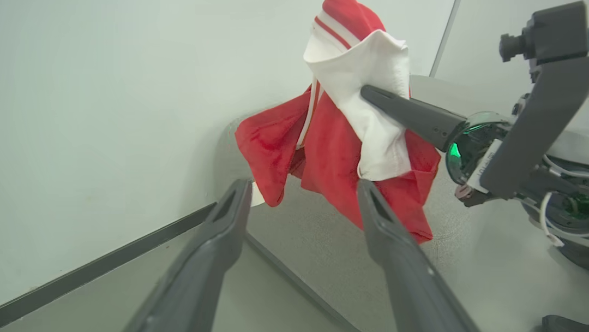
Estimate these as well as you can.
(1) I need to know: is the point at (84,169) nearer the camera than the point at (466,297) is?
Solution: Yes.
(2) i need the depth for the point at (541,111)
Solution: About 14.7 cm.
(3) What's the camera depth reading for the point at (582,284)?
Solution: About 70.7 cm.
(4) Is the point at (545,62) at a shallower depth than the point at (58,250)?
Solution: Yes.
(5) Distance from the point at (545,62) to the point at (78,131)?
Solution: About 61.2 cm.
